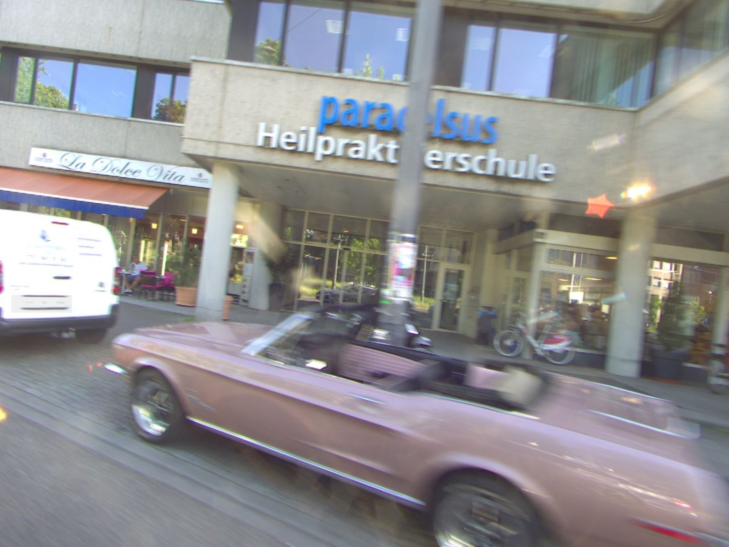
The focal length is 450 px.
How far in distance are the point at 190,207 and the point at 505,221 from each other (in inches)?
413

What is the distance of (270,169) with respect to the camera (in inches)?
403

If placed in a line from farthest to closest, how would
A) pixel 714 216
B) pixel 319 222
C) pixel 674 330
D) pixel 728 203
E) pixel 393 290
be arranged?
1. pixel 319 222
2. pixel 674 330
3. pixel 714 216
4. pixel 728 203
5. pixel 393 290

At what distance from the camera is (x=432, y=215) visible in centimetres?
1333

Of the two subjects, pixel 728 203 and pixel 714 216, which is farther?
pixel 714 216

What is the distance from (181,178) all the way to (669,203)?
1307 centimetres

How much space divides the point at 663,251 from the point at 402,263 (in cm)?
742

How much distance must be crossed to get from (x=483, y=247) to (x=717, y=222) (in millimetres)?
6267

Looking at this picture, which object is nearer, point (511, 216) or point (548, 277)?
point (511, 216)

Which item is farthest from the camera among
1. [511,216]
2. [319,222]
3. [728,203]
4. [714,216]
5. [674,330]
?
[319,222]

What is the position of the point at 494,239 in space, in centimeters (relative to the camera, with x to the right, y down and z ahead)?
(415, -104, 1452)

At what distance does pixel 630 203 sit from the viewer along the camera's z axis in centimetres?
938

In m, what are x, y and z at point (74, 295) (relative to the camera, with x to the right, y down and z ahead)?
(-3.96, 0.29, 6.07)

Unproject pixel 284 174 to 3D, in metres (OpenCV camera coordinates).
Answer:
(-1.84, -2.21, 10.47)

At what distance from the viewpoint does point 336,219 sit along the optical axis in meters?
15.9

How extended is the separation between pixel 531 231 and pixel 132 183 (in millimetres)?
12261

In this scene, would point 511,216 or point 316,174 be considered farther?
point 511,216

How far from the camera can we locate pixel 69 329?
19.3ft

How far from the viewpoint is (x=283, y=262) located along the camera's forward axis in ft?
48.2

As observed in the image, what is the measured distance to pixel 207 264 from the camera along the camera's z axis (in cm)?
1010

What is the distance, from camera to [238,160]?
383 inches

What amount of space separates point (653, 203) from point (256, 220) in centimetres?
1159

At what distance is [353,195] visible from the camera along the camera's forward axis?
1190cm
